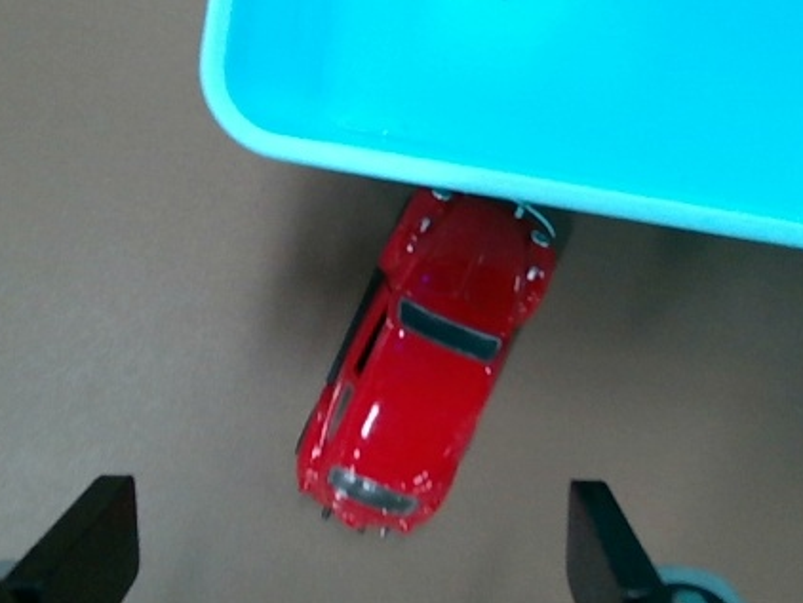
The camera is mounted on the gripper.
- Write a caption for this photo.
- A shiny red toy car sits nose-first against a bright blue container.
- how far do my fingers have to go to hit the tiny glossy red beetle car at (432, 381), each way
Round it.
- Looks like 2 cm right, 1 cm up and 4 cm forward.
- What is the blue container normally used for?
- Holding or storing things
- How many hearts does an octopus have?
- An octopus has three hearts.
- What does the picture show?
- A robot gripper's view of a glossy red toy car on a plain grayish-brown surface, with its front end by the rim of a bright blue container.
